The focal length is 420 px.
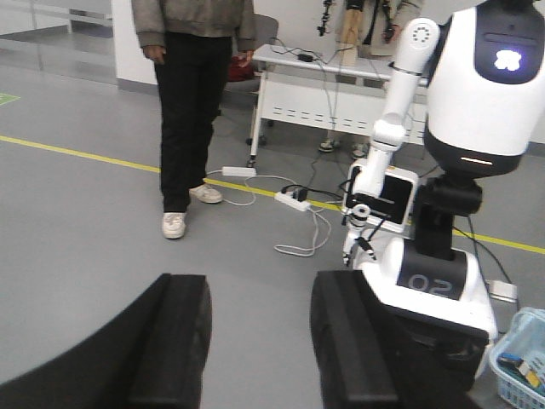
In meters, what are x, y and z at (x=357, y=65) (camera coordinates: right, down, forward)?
(0.595, -0.748, 2.607)

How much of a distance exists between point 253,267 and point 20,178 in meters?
1.519

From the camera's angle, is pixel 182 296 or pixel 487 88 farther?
pixel 487 88

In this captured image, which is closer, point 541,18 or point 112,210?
point 541,18

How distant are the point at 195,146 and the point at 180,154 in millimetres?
214

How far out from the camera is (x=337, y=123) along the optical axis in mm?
2744

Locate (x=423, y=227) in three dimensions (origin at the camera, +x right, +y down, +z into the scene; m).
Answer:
(0.574, 0.147, 1.490)

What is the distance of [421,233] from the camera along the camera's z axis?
148.0 cm

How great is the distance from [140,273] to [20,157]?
4.787 ft

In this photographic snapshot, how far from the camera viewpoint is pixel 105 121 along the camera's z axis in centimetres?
342.7

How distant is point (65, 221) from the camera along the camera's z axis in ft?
6.928

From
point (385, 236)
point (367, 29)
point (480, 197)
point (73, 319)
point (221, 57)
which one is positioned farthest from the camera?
point (367, 29)

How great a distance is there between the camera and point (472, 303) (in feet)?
4.535

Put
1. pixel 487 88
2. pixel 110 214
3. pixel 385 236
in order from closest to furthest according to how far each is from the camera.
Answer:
pixel 487 88 < pixel 385 236 < pixel 110 214

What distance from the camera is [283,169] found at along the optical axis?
2.930m

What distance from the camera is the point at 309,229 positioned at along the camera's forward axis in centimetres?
223.5

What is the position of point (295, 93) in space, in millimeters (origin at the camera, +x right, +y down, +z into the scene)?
(221, -601, 2722)

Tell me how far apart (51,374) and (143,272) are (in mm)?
1846

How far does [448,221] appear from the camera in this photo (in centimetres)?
146.0

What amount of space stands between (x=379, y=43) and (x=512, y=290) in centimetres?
170.8

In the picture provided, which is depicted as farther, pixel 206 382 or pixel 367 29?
pixel 367 29

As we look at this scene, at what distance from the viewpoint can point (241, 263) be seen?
6.337ft

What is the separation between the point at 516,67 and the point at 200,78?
4.559 feet
